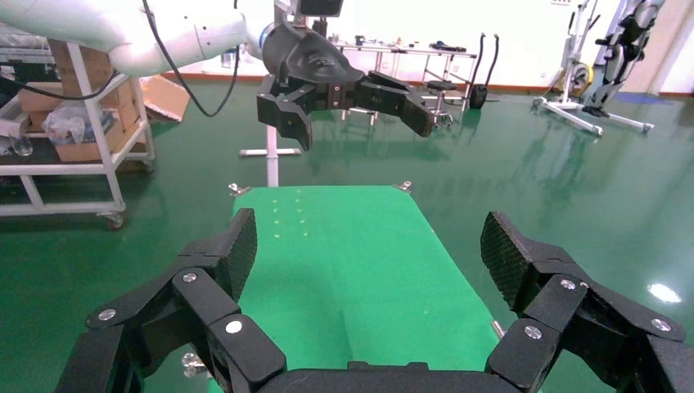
Prompt: farther from camera: the surface at (421, 24) than the surface at (652, 210)? Write 1 for yes and 0 for no.
Response: 1

Prompt: What depth would a depth sensor at the camera report for the surface at (636, 182)? A rough figure will do.
Response: 3.1 metres

Prompt: How much further from the camera does the surface at (416, 68) appear to be than the surface at (168, 257)? A rough figure will do.
Response: 2.6 metres

Prompt: How far is it from the surface at (168, 257) over to the surface at (636, 182)? A rough figure will do.
Response: 3.7 metres

Prompt: Is the surface at (469, 192) in front of the surface at (362, 328), as seen from the camera? Write 1 for yes and 0 for no.
Response: 0

